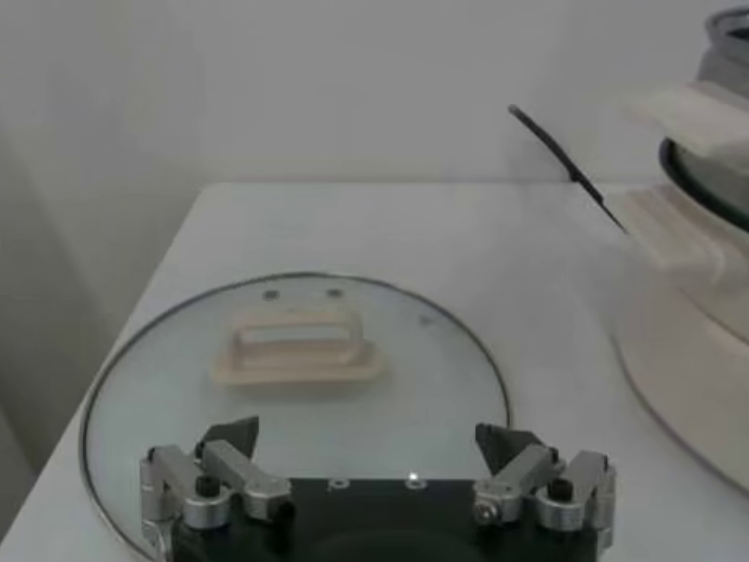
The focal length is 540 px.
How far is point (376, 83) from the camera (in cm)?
58.5
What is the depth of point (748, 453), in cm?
29.1
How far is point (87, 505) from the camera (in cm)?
30.2
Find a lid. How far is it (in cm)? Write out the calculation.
Position in the image: (331, 354)
Edge pixels: (80, 451), (482, 348)
Apparent span = √((482 - 80)² + (451 - 348)²) = 415 px
Actual span ≈ 28.4 cm
Distance = focal length × actual span / apparent span = 540 × 28.4 / 415 = 37.0 cm
